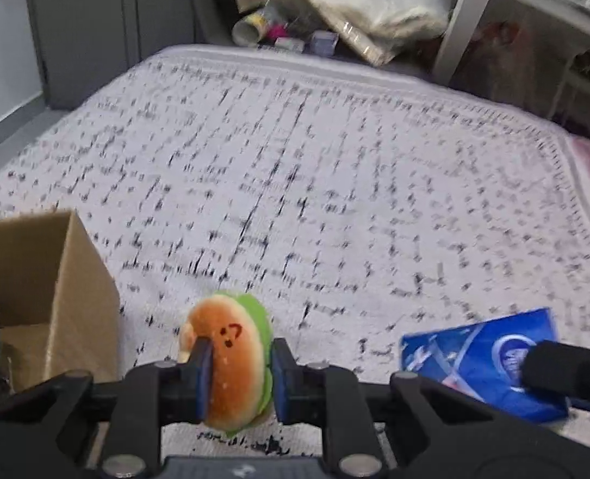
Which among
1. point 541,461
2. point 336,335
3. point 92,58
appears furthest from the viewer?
point 92,58

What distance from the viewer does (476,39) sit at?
70.8cm

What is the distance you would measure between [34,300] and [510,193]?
17.96 inches

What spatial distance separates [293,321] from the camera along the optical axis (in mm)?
260

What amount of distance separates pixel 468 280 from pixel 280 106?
31.9 centimetres

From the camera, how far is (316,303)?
0.276 metres

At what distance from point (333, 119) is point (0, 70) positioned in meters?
1.350

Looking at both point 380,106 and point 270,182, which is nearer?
point 270,182

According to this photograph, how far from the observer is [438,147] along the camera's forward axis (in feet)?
1.496

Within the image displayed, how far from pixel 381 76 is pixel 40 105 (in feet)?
4.679

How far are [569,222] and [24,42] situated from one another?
5.616ft

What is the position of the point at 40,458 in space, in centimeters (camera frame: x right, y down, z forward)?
(-4.2, 3.7, 5.1)

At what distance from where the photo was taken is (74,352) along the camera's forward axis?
0.149m

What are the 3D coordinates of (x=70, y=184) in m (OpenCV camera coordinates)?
(-0.214, -0.055, 0.345)

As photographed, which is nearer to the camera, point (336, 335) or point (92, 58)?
point (336, 335)

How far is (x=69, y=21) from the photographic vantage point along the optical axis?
114.7 centimetres

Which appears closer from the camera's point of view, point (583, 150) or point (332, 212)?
point (332, 212)

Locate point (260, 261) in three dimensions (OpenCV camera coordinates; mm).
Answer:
(-25, 16, 298)

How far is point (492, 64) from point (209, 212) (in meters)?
0.837

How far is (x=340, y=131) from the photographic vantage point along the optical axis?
463 millimetres

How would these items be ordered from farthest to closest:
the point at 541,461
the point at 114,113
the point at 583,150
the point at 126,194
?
the point at 583,150
the point at 114,113
the point at 126,194
the point at 541,461

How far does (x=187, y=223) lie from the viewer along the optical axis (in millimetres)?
316

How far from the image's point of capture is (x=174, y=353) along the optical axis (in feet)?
0.792
